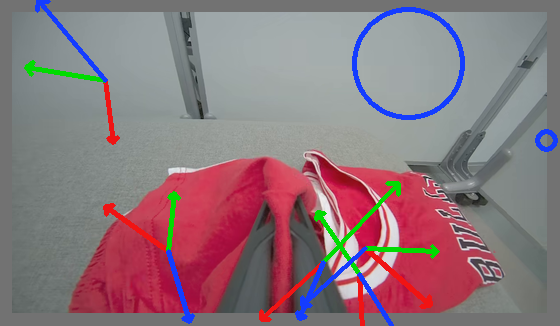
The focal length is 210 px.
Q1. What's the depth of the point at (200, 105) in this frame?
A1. It's roughly 25.6 in from the lens.

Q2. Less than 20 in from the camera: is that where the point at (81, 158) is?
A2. yes

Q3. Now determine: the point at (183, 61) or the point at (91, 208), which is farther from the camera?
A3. The point at (183, 61) is further.

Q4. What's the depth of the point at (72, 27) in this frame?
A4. 18.4 in.

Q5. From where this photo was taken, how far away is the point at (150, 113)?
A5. It's about 24.9 in away.

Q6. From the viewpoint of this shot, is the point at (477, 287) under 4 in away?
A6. no

